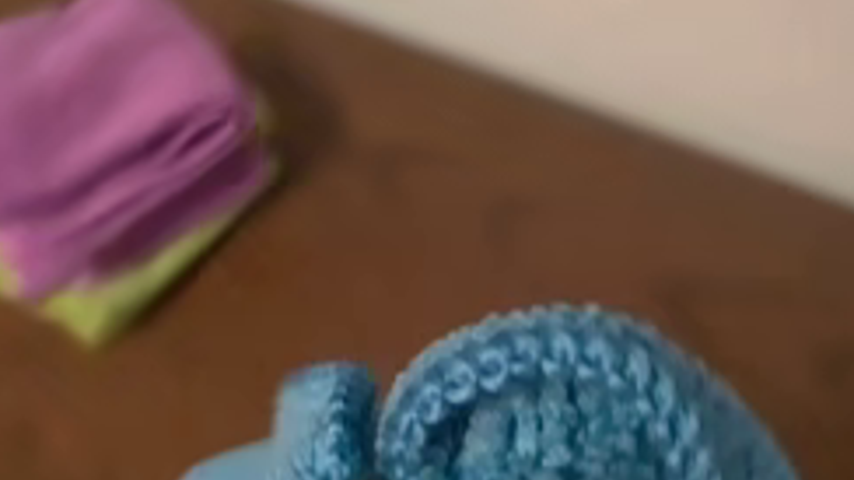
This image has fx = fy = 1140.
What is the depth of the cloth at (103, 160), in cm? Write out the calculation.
True size: about 15.2 cm
Edges: (43, 12), (142, 256)
Size in the image = sqrt((142 - 43)^2 + (256 - 12)^2) = 263 px
Distance = focal length * true size / size in the image = 1140 * 15.2 / 263 = 65.9 cm
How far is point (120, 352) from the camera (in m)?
0.64
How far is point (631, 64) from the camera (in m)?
0.71
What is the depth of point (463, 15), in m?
0.77
